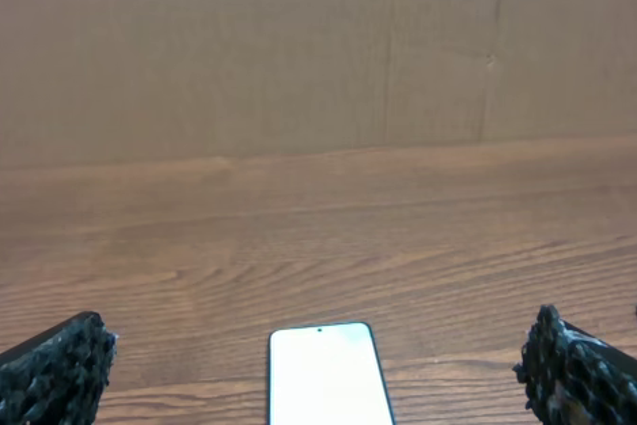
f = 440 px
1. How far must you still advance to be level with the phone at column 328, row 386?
Around 126 millimetres to go.
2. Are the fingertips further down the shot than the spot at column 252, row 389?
No.
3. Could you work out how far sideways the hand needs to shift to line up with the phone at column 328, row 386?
3 millimetres to the right, more or less.
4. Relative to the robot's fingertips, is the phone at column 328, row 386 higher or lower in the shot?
The phone at column 328, row 386 is lower in the shot.
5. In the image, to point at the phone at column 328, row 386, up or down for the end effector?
The gripper should go down.
